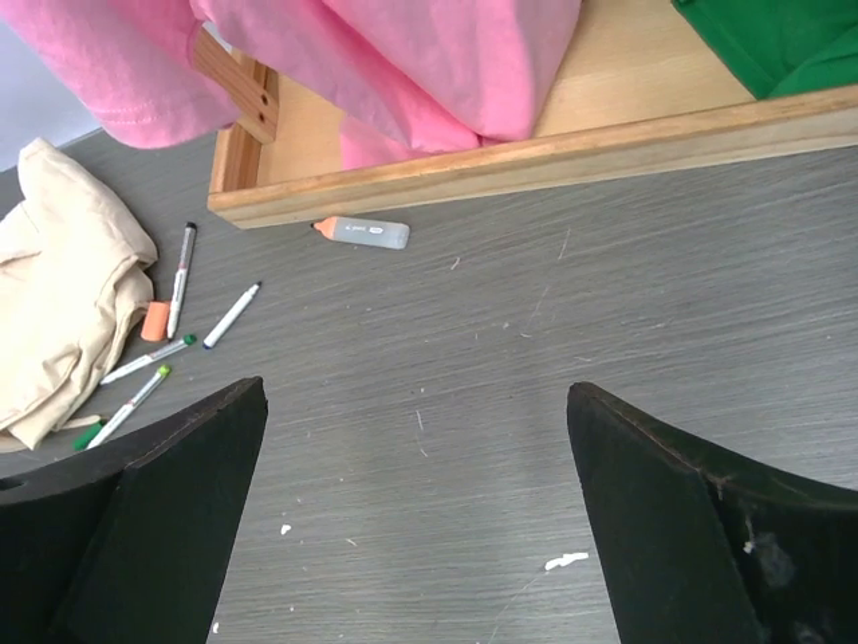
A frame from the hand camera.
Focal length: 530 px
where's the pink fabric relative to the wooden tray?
It's partly in the wooden tray and hangs over its left side.
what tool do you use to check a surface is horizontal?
A spirit level
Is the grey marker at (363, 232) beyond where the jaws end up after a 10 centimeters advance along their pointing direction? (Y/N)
Y
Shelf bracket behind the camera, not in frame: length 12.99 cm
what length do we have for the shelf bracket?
12.99 cm
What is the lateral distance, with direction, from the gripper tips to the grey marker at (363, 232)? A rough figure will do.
Left: 5 centimeters
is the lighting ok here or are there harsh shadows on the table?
Lighting is fairly even, with no harsh shadows on the tabletop.
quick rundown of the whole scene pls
Two black gripper fingers reach over a scuffed grey wood-grain surface. A wooden tray with pink and green fabric is at the top, and a cream cloth is at the left with several slim pens beside it. A chunky grey tube-shaped item with an orange tip lies near the tray.
